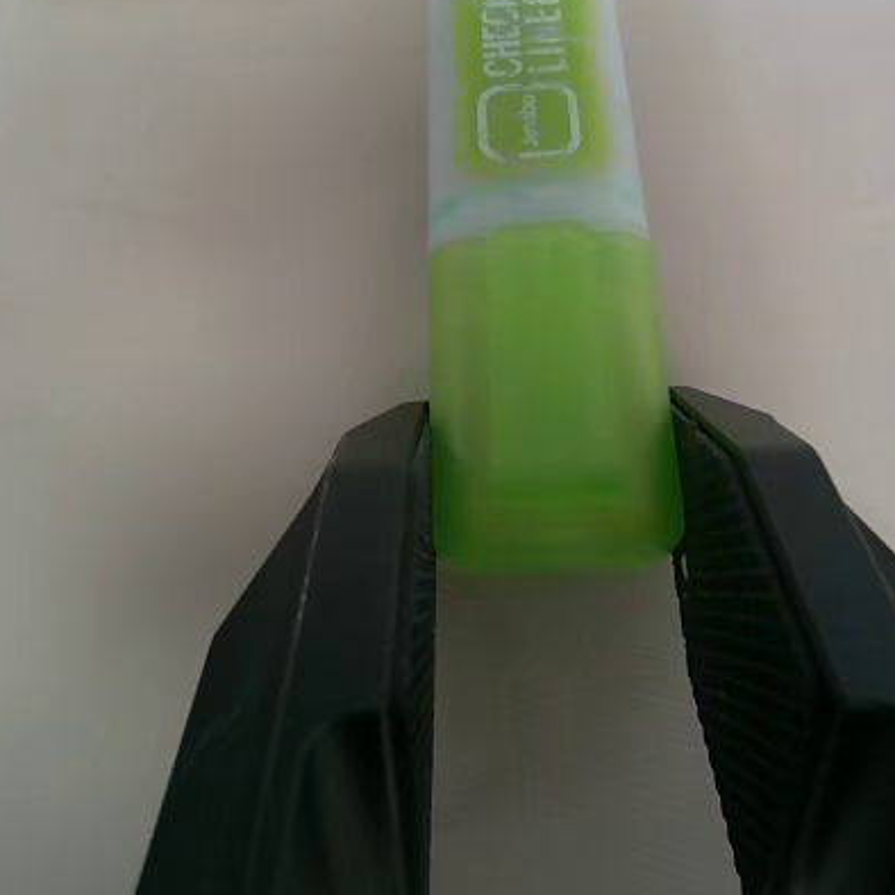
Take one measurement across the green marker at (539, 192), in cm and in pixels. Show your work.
Real size ~ 2.2 cm
Edge pixels: (431, 199), (640, 186)
Apparent size = sqrt((640 - 431)**2 + (199 - 186)**2) = 209 px
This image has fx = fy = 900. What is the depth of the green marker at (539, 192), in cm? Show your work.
Depth = focal length * real size / apparent size = 900 * 2.2 / 209 = 9.5 cm
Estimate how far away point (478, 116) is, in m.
0.098
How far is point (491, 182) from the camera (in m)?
0.095
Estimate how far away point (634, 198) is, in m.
0.095
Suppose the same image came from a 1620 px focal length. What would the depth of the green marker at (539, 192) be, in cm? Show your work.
Depth = focal length * real size / apparent size = 1620 * 2.2 / 209 = 17.1 cm
